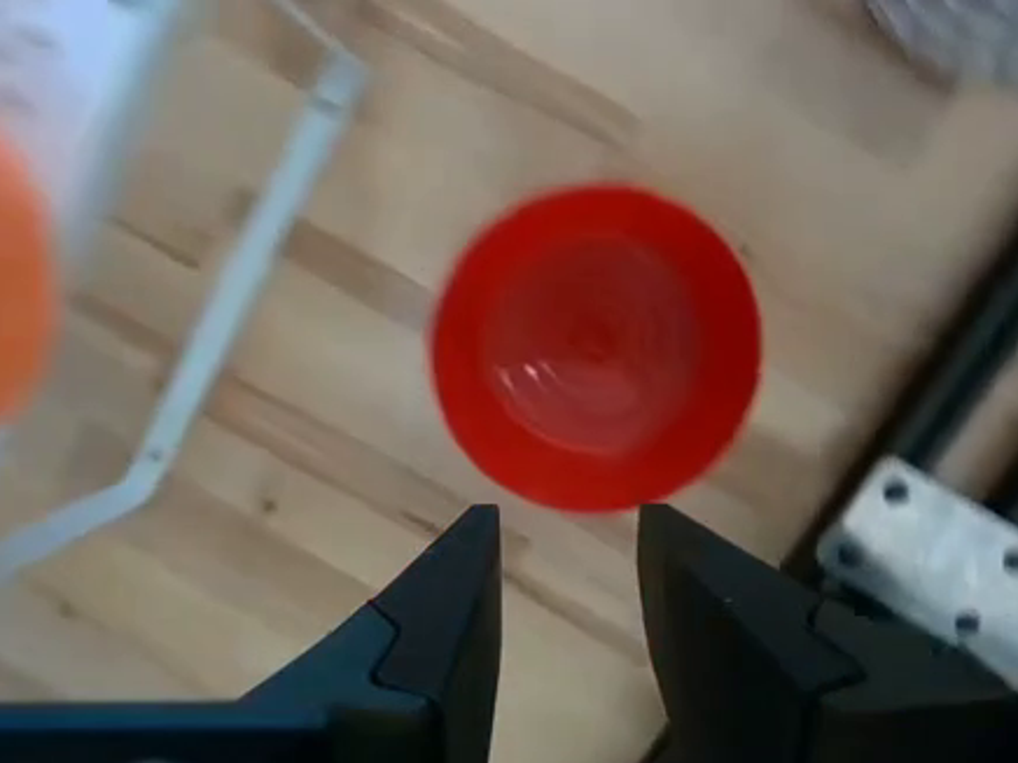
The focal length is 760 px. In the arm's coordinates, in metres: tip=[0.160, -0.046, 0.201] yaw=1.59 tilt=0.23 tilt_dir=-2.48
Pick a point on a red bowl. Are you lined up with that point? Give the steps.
Red bowl: at (594, 346)
Where the gripper would land: (612, 373)
Gap right in the picture: about -0.008 m
Gap up in the picture: about 0.010 m
Picture right, in the arm's axes = (cos(yaw), sin(yaw)) = (cos(1.59), sin(1.59)) = (-0.019, 1.000)
Picture up, in the arm's axes = (-sin(yaw), cos(yaw)) = (-1.000, -0.019)
Move = gap right * picture right + gap up * picture up = -0.008 * (-0.019, 1.000) + 0.010 * (-1.000, -0.019) = (-0.010, -0.008) m
Goal = tip + move = (0.160, -0.046) + (-0.010, -0.008) = (0.150, -0.054) m
Distance to move = sqrt((-0.010)^2 + (-0.008)^2) = 0.013 m
Lined up (within 0.02 m)? 0.013 < 0.02, so yes
